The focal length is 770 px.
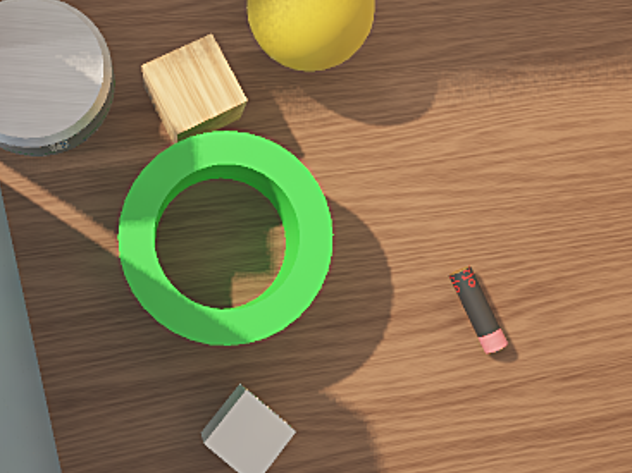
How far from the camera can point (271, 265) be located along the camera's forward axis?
454 mm

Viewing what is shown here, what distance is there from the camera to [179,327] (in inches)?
15.51

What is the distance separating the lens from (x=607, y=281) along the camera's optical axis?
1.618 feet

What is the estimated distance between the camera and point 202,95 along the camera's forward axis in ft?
1.35

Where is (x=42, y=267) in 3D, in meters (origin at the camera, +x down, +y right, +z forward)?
(0.017, -0.153, 0.429)

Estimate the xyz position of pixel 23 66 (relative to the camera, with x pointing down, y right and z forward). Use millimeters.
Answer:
(-91, -157, 402)

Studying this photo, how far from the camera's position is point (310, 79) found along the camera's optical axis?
468mm

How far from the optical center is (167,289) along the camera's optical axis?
1.294 ft

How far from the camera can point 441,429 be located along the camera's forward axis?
1.526 feet

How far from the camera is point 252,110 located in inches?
18.09

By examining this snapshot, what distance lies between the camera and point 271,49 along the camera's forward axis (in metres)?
0.42
